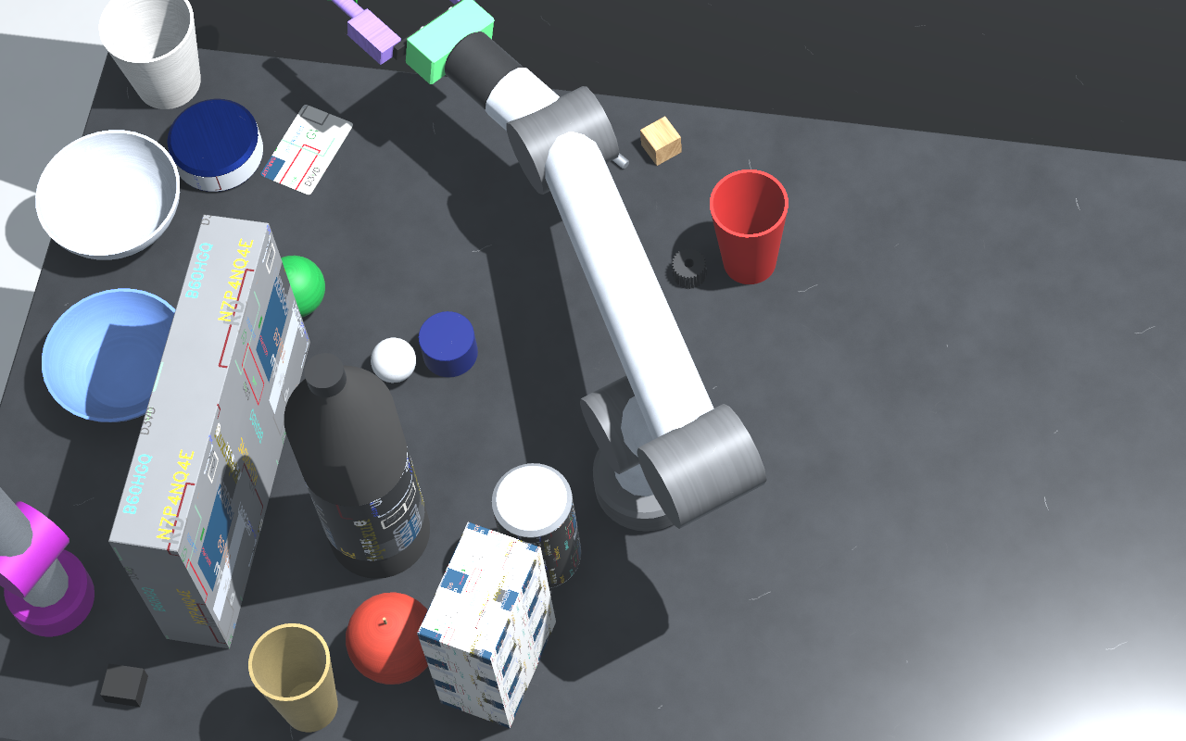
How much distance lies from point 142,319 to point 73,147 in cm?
18.4

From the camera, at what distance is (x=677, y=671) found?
2140 mm

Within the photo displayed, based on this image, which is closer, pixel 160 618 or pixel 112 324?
pixel 160 618

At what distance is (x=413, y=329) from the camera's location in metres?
2.302

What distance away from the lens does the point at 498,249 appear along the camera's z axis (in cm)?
233.3

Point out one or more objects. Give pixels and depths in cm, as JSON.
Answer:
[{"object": "box", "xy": [488, 624], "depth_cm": 199.3}, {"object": "cube", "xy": [661, 141], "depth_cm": 234.3}]

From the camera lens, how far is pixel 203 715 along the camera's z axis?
2.149m

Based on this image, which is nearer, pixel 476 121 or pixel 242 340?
pixel 242 340

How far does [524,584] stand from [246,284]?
0.339m

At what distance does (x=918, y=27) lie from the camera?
96.07 inches

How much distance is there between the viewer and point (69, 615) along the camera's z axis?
2.163 meters

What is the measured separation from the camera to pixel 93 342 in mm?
2306

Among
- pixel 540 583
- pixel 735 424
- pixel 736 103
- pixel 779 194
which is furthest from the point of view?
pixel 736 103

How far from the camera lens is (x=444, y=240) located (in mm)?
2341

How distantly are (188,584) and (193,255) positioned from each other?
0.892ft

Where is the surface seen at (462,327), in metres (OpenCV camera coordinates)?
(-0.115, -0.038, 2.262)

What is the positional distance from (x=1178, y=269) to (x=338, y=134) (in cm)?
78.1

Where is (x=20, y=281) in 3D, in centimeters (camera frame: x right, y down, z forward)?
(-71.0, -11.1, 317.3)
